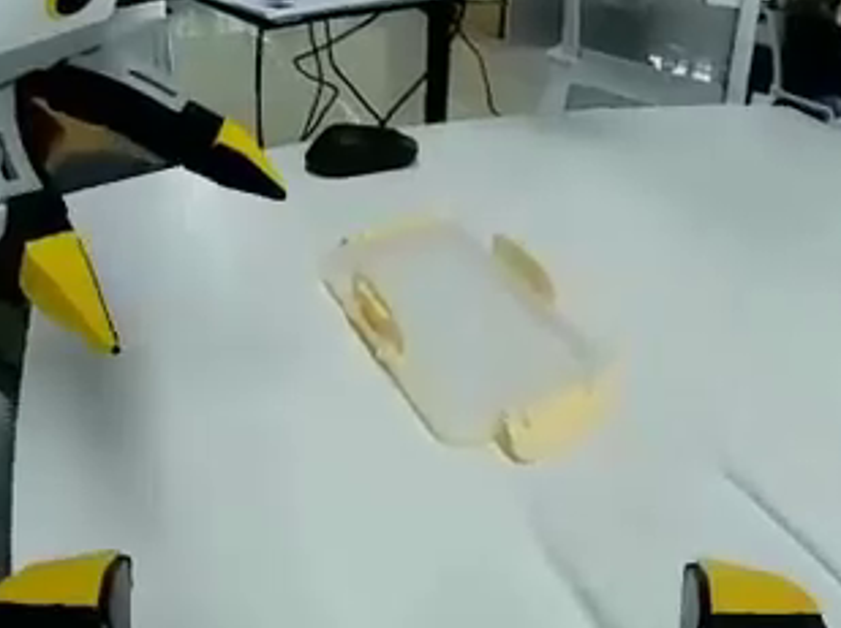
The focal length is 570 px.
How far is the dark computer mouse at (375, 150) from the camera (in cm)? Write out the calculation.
Actual span ≈ 9.7 cm
Edge pixels: (308, 150), (415, 150)
Apparent span = 415 − 308 = 107 px
Depth = focal length × actual span ÷ apparent span = 570 × 9.7 ÷ 107 = 51.7 cm
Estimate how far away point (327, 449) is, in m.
0.257
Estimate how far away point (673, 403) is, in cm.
28.0
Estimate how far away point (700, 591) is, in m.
0.085
